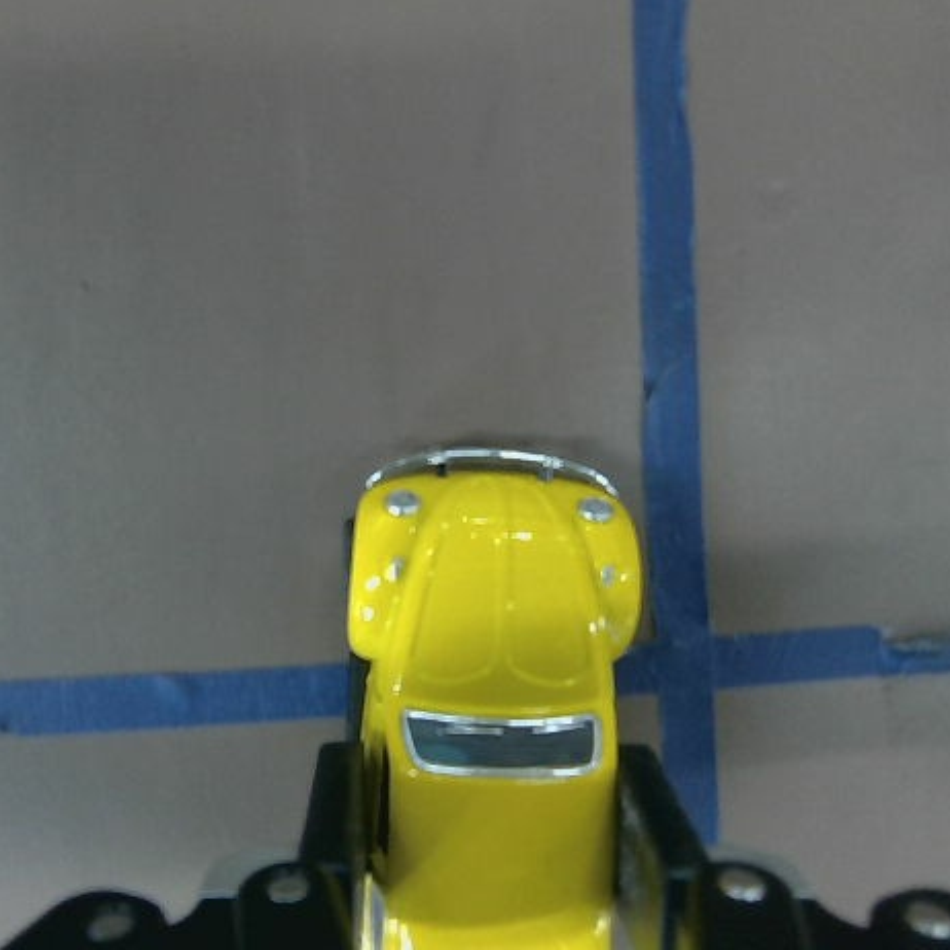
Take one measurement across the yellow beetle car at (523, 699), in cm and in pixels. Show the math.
Actual span ≈ 3.9 cm
Endpoints: (362, 699), (613, 699)
Span in the image = 613 − 362 = 251 px
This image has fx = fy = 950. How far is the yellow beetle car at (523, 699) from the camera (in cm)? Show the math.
Depth = focal length × actual span / span in the image = 950 × 3.9 / 251 = 14.8 cm
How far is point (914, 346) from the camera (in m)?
0.17
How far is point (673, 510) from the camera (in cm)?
17.4
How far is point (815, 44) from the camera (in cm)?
16.9
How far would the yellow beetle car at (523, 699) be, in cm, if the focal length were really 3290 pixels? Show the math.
Depth = focal length × actual span / span in the image = 3290 × 3.9 / 251 = 51.1 cm
